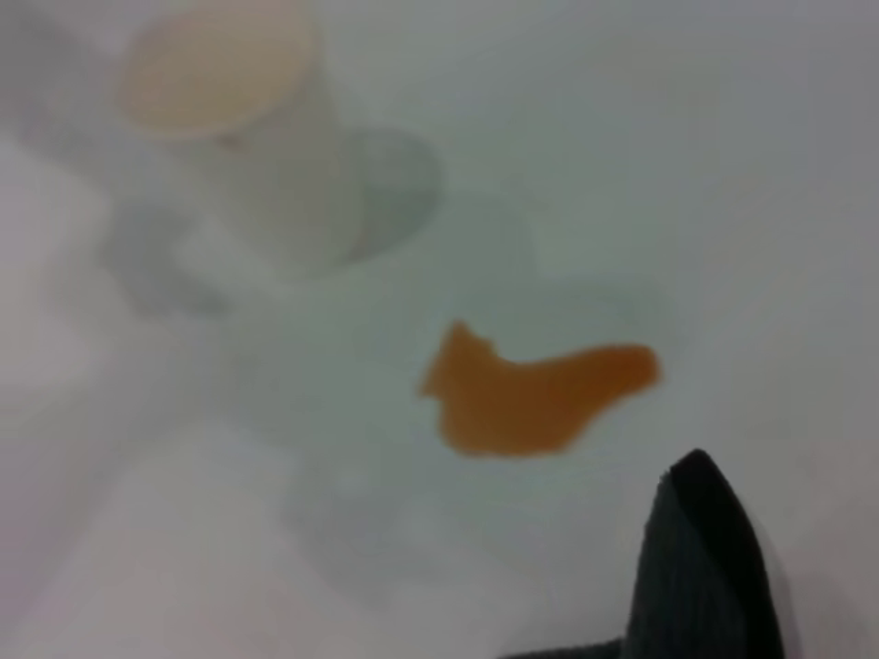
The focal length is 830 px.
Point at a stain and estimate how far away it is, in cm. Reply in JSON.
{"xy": [504, 408], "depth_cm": 27.1}
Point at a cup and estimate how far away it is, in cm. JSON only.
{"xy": [221, 85], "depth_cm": 29.6}
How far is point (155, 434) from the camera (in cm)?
29.7
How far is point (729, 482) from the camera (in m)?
0.24
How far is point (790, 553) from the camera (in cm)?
22.6
